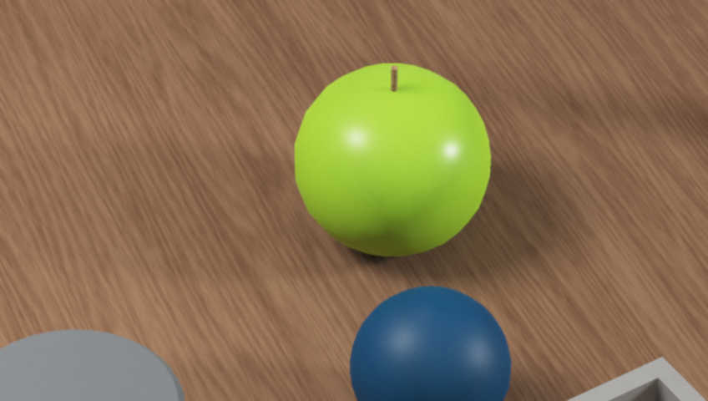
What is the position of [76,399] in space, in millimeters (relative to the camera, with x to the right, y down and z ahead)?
(-81, 58, 751)

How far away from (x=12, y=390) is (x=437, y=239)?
0.727 feet

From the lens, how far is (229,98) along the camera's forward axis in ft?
3.345

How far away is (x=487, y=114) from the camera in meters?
1.013

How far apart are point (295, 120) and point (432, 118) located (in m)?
0.109

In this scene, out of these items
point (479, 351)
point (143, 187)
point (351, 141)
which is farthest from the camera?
point (143, 187)

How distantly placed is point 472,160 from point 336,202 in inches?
2.00

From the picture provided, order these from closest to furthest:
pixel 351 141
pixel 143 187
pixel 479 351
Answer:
pixel 479 351 < pixel 351 141 < pixel 143 187

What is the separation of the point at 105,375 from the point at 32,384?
21 millimetres

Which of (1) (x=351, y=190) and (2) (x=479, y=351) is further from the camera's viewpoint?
(1) (x=351, y=190)

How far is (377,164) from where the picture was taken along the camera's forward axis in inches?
35.68

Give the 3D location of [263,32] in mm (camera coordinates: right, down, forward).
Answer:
(-37, -69, 1051)

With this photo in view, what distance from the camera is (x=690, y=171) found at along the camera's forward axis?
98.9 cm

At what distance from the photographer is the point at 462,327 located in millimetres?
849

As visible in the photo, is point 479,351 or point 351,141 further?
point 351,141

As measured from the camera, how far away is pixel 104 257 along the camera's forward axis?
95.0 centimetres

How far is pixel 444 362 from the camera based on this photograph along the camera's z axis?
2.767 feet

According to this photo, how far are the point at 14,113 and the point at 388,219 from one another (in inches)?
7.11

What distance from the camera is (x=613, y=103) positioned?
101.9 cm

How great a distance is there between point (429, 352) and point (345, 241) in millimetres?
98

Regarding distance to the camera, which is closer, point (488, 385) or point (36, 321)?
point (488, 385)

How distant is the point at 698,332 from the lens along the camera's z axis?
923mm

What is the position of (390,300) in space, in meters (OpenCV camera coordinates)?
(0.012, 0.034, 0.864)
